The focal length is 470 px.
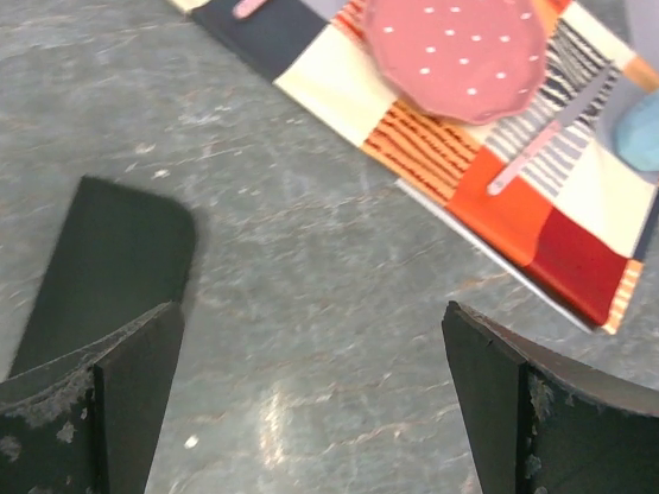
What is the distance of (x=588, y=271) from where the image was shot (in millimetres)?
440

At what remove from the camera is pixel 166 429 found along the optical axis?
0.325 meters

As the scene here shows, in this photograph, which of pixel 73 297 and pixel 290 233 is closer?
pixel 73 297

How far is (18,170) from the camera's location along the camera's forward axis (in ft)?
1.099

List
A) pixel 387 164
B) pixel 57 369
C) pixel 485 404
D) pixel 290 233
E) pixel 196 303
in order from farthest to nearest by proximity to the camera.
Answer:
pixel 387 164 → pixel 290 233 → pixel 196 303 → pixel 485 404 → pixel 57 369

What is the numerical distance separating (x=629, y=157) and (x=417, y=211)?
0.815 ft

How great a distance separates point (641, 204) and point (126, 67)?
508 millimetres

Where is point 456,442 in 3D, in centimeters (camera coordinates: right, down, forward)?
(10.4, 16.0, 38.0)

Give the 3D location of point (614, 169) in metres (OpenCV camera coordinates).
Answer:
(0.296, -0.081, 0.485)

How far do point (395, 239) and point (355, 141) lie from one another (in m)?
0.092

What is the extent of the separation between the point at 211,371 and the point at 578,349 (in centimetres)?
33.0

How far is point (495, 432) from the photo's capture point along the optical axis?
4.26 inches

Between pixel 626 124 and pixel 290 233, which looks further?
pixel 626 124

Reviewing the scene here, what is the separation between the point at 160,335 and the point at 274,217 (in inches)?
10.05

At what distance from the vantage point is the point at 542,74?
0.460 metres

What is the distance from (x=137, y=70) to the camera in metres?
0.376

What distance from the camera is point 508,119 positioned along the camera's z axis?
1.513 feet

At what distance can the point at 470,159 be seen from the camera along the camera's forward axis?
440 millimetres

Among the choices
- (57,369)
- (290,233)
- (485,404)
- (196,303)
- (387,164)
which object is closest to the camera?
(57,369)

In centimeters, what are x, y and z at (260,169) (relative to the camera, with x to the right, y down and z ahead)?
(-5.7, -6.5, 38.6)

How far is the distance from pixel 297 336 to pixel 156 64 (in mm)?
252

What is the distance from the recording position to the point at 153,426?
123 mm

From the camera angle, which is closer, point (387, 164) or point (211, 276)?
point (211, 276)
